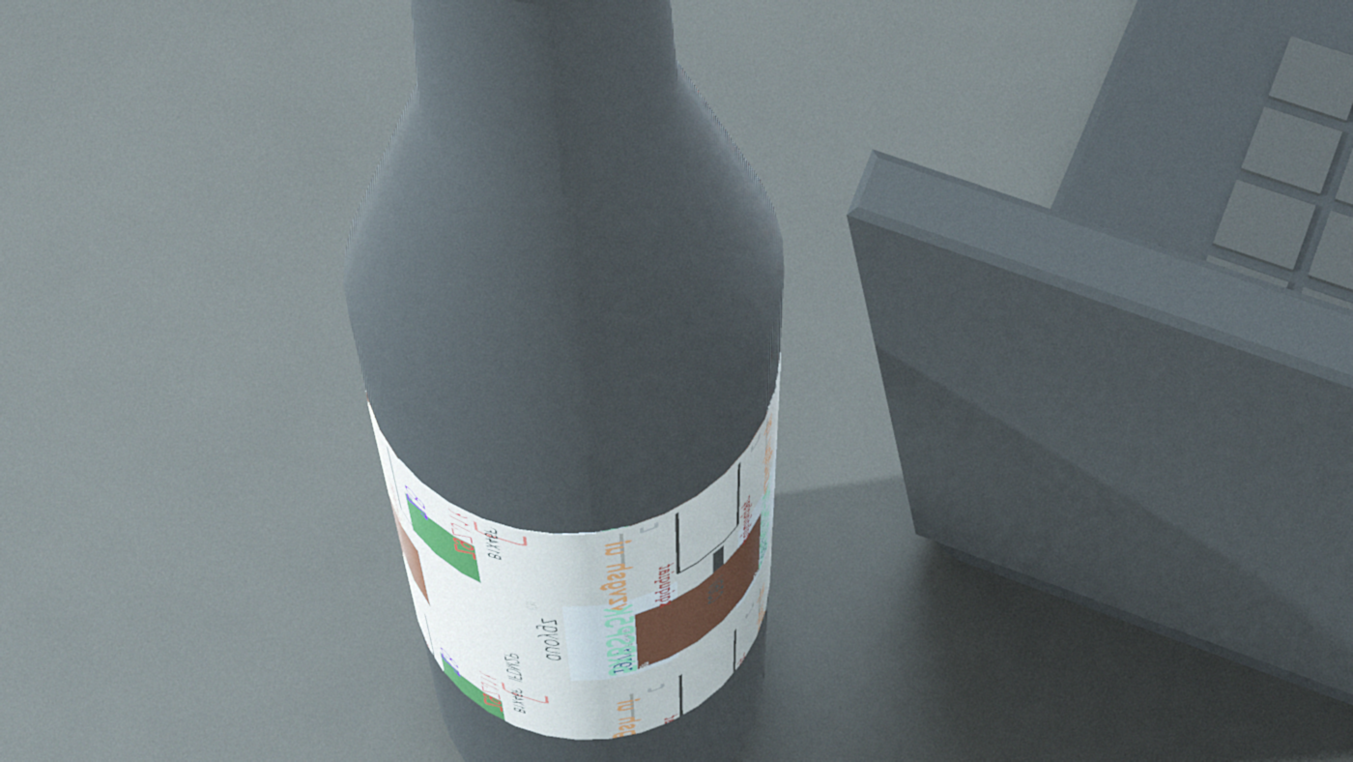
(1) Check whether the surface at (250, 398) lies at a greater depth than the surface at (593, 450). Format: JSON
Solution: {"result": true}
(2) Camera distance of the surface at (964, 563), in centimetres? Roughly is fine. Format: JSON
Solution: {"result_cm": 48}
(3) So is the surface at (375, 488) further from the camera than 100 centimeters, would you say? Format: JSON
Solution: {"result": false}
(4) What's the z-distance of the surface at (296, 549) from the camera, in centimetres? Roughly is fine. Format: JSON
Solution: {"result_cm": 48}
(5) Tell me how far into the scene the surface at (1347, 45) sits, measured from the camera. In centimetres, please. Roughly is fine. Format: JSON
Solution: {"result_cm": 52}
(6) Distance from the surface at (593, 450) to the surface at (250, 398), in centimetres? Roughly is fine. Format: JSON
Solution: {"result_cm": 18}
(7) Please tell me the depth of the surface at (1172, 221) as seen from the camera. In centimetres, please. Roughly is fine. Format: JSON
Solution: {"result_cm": 50}
